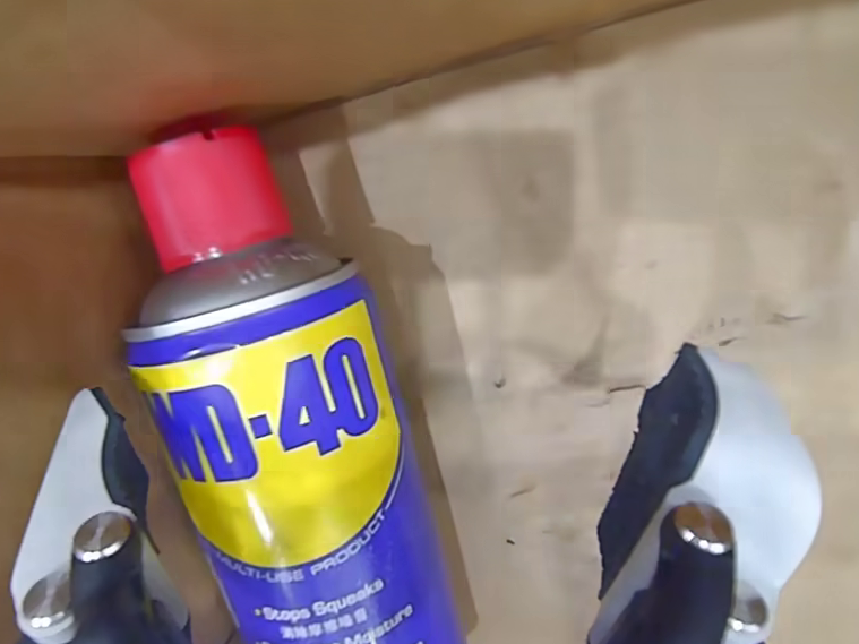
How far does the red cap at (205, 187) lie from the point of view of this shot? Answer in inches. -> 4.7 inches.
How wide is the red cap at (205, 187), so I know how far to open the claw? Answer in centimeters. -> 3.0 centimeters.
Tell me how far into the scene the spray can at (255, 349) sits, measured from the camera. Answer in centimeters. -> 11.2 centimeters.
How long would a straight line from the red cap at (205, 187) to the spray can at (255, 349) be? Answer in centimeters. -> 3.9 centimeters.
